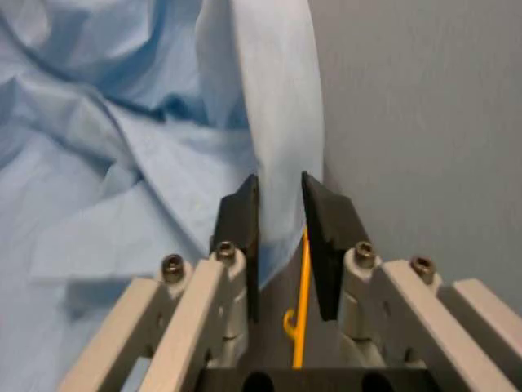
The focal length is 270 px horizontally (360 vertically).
distance from camera to the spot at column 418, row 38, in inches?
16
is the camera less than 20 inches away from the spot at column 506, row 278
Return a boolean.
true
Compute the depth of the spot at column 516, row 232 in camera coordinates. Report lengths in inches.
12
